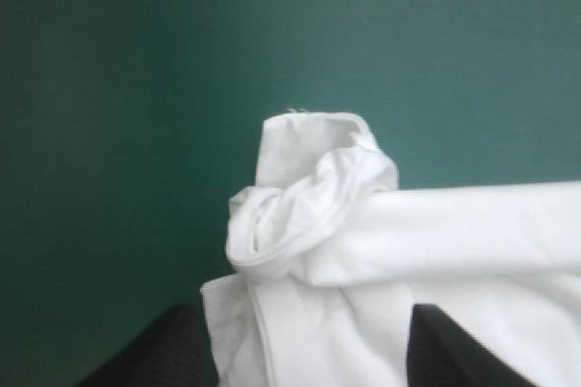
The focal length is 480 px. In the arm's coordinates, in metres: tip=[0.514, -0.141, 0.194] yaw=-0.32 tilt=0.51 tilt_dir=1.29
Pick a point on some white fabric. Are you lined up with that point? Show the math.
White fabric: at (333, 250)
Going straight down, the gripper lands at: (312, 312)
Offset right in the picture ≈ 0.011 m
Offset up in the picture ≈ 0.028 m
Picture right, in the arm's axes = (cos(yaw), sin(yaw)) = (cos(-0.32), sin(-0.32)) = (0.949, -0.315)
Picture up, in the arm's axes = (-sin(yaw), cos(yaw)) = (0.315, 0.949)
Move = offset right × picture right + offset up × picture up = 0.011 × (0.949, -0.315) + 0.028 × (0.315, 0.949) = (0.019, 0.023) m
Goal = tip + move = (0.514, -0.141) + (0.019, 0.023) = (0.533, -0.118) m
Distance to move = √(0.019² + 0.023²) = 0.030 m
Lined up (within 0.02 m)? 0.030 ≥ 0.02, so no
